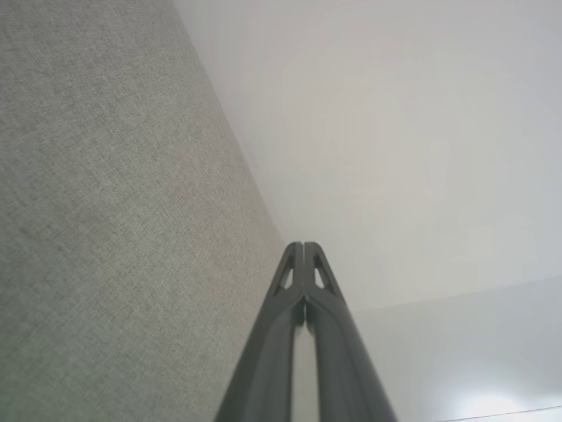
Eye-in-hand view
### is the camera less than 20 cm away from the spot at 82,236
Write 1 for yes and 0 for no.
1

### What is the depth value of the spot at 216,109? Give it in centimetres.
35.7 cm

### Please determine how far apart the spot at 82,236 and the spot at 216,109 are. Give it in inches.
9.6 in

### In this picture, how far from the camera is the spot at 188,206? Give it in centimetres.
24.7 cm

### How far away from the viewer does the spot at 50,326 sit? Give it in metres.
0.137 m

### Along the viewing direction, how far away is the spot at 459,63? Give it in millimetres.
376 mm

